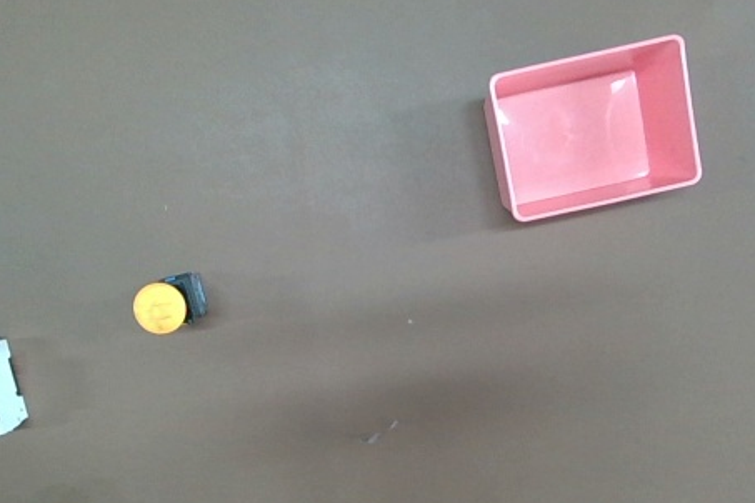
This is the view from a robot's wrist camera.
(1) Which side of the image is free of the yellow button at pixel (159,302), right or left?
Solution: right
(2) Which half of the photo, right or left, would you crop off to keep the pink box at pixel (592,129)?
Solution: left
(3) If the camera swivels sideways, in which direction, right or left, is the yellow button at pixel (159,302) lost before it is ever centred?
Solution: right
